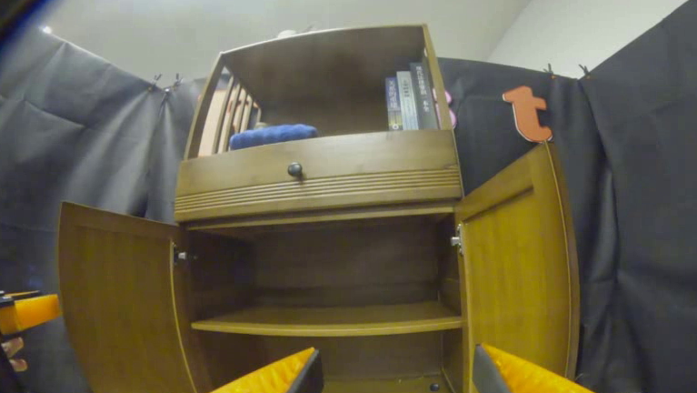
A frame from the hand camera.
What depth does the camera see the blue cloth at (272, 136) at?
a) 5120 mm b) 1222 mm c) 2501 mm d) 597 mm
Answer: d
Between point (290, 146) and the cabinet at (322, 262), which is nearer the lens?
a) the cabinet at (322, 262) b) point (290, 146)
Answer: b
What's the front-to-back distance from the dark knob at (295, 168) to point (614, 235), relative to the camera?
a) 1505 mm b) 434 mm c) 808 mm d) 233 mm
Answer: d
What's the depth to point (465, 335)?
a) 429 mm b) 203 mm
Answer: a
Can you tell how far point (318, 147) is from the camera?
a) 1121 mm b) 134 mm c) 553 mm d) 272 mm
Answer: c
What's the depth of point (290, 203) in this frame?
a) 196 mm b) 319 mm c) 518 mm
Answer: c
